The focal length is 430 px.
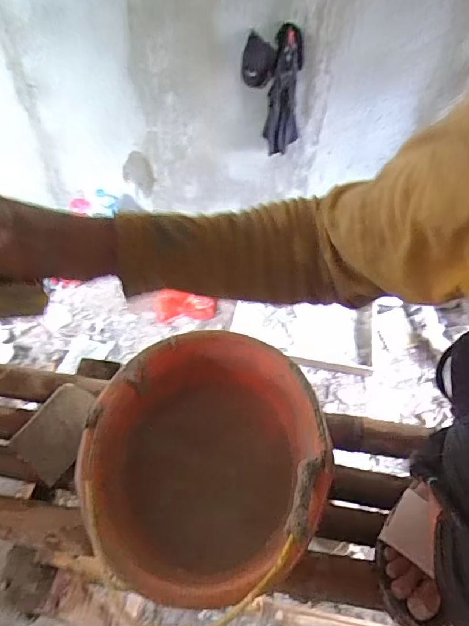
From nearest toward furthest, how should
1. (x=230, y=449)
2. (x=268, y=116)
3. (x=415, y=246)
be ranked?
(x=415, y=246) → (x=230, y=449) → (x=268, y=116)

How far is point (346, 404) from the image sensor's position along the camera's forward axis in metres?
2.511

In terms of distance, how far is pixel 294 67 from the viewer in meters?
2.392

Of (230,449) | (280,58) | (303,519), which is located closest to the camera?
(303,519)

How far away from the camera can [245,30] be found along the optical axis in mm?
2080

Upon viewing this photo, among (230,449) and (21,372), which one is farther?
(21,372)

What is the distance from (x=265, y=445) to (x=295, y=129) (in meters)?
2.466

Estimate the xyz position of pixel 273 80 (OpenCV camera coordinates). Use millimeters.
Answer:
(225, -1327, 2436)

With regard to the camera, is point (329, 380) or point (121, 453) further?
point (329, 380)

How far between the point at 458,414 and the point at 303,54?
2.474 meters

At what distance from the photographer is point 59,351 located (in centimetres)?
265.4

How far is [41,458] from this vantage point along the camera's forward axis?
1.884 feet

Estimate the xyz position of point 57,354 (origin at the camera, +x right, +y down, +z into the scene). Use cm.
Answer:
(-110.0, 26.0, 265.8)

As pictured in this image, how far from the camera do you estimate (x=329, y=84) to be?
237.3 centimetres

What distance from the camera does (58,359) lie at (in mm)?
2668

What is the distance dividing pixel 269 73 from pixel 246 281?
8.009 feet

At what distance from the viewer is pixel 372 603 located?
53.1 centimetres

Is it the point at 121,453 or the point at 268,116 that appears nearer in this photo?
the point at 121,453

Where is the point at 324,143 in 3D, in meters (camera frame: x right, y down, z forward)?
(0.534, -1.004, 2.525)

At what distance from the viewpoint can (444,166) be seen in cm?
22.5

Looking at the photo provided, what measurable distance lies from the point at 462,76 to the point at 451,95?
10.1 cm

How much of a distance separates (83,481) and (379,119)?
2587mm

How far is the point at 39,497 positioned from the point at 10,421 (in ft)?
0.412
